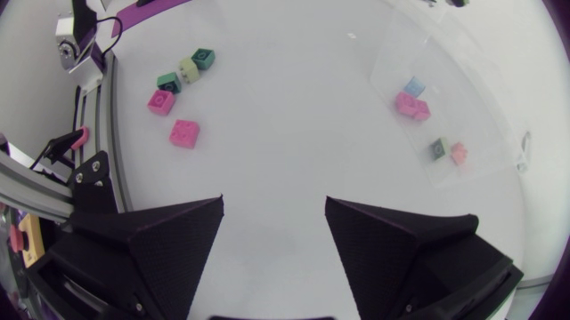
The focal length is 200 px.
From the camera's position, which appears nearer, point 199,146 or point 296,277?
point 296,277

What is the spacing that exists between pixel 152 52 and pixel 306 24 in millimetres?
342

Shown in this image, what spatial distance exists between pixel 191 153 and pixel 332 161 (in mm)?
186

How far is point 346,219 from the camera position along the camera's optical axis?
0.274 ft

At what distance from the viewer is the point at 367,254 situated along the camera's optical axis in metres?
0.065

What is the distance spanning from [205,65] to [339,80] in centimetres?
22.6

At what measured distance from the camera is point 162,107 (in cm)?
25.2

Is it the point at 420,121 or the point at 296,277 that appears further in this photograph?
the point at 420,121

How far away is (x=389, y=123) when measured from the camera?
293mm

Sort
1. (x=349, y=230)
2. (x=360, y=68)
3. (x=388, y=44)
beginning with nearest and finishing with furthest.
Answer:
1. (x=349, y=230)
2. (x=388, y=44)
3. (x=360, y=68)

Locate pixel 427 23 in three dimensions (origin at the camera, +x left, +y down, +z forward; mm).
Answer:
(-173, -146, 150)

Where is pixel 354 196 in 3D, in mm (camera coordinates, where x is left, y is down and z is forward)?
(-100, 61, 242)

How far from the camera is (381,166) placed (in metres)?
0.261

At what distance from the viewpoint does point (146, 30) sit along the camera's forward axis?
37.2 centimetres

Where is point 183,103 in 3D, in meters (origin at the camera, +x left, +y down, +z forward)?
(0.143, -0.071, 0.283)

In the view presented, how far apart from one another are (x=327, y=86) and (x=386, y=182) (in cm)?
17.5

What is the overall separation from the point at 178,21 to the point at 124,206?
0.431m

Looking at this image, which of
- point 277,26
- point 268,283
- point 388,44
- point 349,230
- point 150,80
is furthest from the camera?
point 277,26

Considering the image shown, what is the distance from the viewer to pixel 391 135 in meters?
0.284

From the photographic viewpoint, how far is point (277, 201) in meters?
0.235

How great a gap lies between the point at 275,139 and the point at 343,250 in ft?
0.640

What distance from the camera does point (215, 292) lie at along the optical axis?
7.27 inches

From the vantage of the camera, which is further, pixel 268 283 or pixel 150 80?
pixel 150 80
